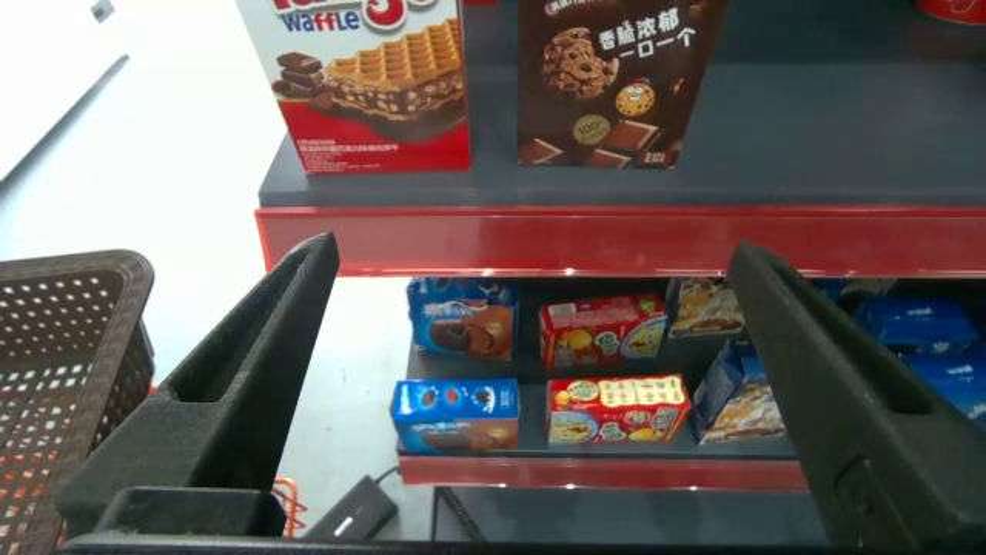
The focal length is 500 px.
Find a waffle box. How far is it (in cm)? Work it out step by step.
Location: (361, 56)
Edges: (270, 87), (464, 83)
Span in the image = √((464 - 270)² + (87 - 83)²) = 194 px
Physical span ≈ 10.3 cm
Depth = focal length × physical span / span in the image = 500 × 10.3 / 194 = 26.5 cm
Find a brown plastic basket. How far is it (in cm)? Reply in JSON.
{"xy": [77, 355], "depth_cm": 42.6}
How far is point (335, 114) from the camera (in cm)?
27.3
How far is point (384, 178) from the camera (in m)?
0.302
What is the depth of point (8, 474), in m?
0.367
